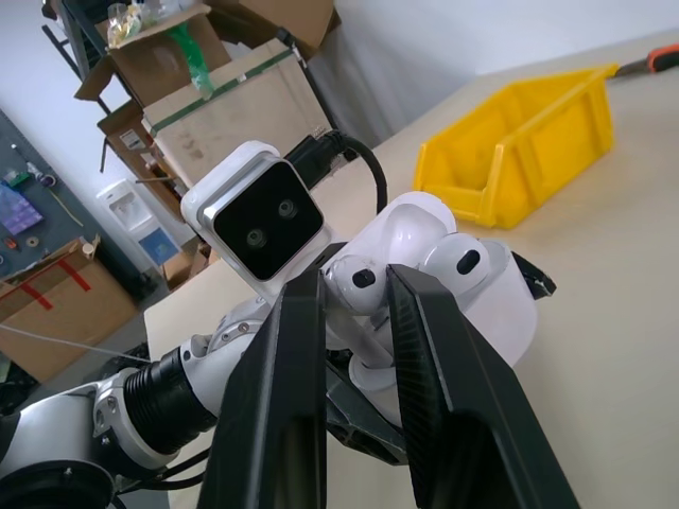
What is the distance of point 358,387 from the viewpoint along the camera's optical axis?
4.60 inches

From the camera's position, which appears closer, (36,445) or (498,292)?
(498,292)

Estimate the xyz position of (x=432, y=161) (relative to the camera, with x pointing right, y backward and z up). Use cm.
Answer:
(11.0, -46.2, 10.3)

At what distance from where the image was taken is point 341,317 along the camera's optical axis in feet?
0.343

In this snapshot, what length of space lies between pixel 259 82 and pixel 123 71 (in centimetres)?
32.9

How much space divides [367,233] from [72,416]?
242 mm

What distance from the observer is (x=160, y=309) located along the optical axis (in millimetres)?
668

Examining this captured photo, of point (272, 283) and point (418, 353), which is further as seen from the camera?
point (272, 283)

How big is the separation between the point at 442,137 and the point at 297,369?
1.463 feet

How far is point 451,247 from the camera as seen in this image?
112 millimetres

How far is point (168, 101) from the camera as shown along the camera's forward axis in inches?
38.03

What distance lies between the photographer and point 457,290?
109 mm

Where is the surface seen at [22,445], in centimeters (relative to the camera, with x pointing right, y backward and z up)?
(-17.7, -23.8, -10.9)

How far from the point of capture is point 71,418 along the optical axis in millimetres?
256

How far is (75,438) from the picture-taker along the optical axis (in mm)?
247

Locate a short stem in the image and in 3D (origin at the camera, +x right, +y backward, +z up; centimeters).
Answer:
(354, 283), at (0.5, -10.3, -0.7)

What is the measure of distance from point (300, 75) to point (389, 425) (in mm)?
1093

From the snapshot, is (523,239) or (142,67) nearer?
(523,239)
